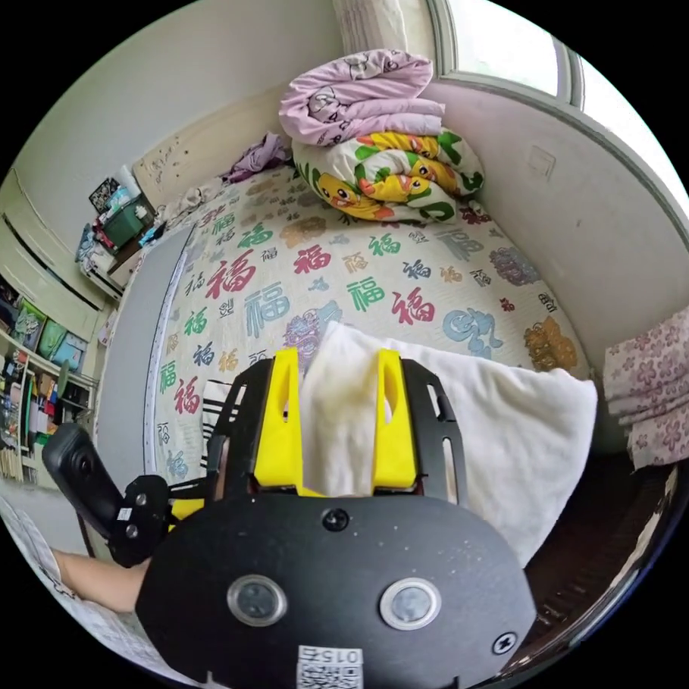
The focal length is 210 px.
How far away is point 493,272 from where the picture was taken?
0.60m

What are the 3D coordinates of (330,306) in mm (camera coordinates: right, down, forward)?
(-39, -107, 598)

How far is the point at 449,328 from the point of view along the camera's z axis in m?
0.53

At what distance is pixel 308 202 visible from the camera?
0.89 m

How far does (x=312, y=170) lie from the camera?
61.7 centimetres

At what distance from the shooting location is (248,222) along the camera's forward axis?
89.5 centimetres

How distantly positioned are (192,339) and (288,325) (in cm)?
35.8

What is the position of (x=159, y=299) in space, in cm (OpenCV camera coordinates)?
(-84.3, -22.0, 74.7)

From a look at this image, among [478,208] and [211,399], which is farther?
[478,208]

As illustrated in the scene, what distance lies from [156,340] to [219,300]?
1.021ft

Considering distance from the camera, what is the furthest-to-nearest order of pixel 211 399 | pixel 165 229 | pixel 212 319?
pixel 165 229, pixel 212 319, pixel 211 399

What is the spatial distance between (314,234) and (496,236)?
72.8 centimetres

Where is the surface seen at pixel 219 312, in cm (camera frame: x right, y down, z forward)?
(-42.3, -11.2, 64.8)

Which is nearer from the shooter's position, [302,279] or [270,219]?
[302,279]

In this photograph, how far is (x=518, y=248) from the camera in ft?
2.11

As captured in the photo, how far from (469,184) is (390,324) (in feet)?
2.42

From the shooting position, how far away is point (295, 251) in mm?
728

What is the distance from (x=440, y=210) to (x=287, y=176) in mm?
1009

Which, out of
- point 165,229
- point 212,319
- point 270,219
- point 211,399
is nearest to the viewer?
point 211,399

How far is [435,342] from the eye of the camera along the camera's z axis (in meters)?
0.52

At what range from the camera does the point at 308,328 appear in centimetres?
57.3

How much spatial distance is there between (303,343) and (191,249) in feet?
3.04
